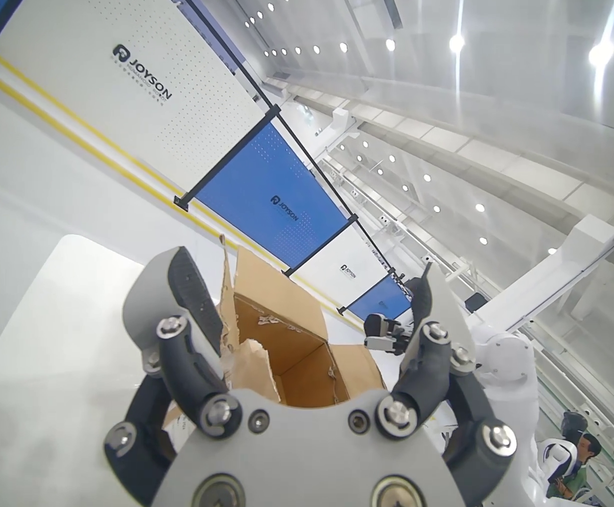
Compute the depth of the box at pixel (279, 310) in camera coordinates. Roughly 1.6 feet.
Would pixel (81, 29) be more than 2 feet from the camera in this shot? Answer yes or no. yes
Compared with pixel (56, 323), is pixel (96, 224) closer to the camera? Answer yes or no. no
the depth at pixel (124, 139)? Roughly 5.7 feet from the viewpoint.
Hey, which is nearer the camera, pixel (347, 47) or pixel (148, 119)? Pretty sure it's pixel (148, 119).
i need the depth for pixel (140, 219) About 5.1 feet.
